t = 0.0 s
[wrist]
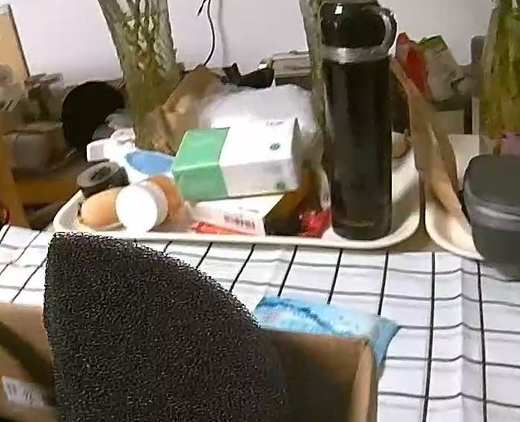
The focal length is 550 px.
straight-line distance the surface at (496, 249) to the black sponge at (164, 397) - 424mm
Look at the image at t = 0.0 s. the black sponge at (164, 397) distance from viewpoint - 113mm
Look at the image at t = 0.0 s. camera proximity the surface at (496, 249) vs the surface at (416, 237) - the surface at (496, 249)
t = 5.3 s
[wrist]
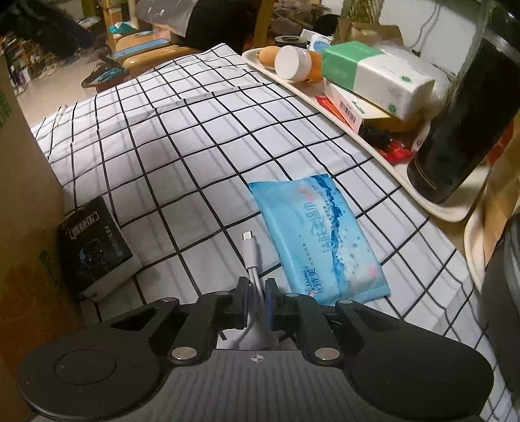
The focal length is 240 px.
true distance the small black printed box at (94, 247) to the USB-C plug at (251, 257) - 115mm
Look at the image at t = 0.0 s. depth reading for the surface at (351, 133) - 528mm
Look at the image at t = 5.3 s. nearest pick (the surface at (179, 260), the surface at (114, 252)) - the surface at (114, 252)
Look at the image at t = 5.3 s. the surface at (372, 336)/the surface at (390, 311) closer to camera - the surface at (372, 336)
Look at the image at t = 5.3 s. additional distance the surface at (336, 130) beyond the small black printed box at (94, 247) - 119mm
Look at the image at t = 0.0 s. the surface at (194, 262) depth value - 568mm
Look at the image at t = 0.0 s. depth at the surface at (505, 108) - 620mm
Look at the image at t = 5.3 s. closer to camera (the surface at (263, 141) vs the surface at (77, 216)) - the surface at (77, 216)
